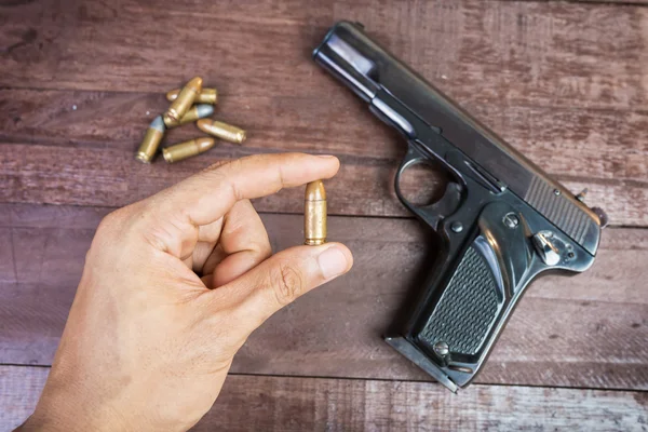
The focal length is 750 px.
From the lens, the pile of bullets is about 16.0 inches away.
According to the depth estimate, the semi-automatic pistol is 15.0 inches from the camera.
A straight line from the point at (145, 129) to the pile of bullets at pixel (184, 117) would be 0.9 inches long.
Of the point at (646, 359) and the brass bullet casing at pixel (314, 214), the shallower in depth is the brass bullet casing at pixel (314, 214).
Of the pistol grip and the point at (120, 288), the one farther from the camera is the pistol grip.
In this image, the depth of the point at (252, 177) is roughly 12.8 inches.
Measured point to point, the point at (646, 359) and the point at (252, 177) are 9.4 inches apart.
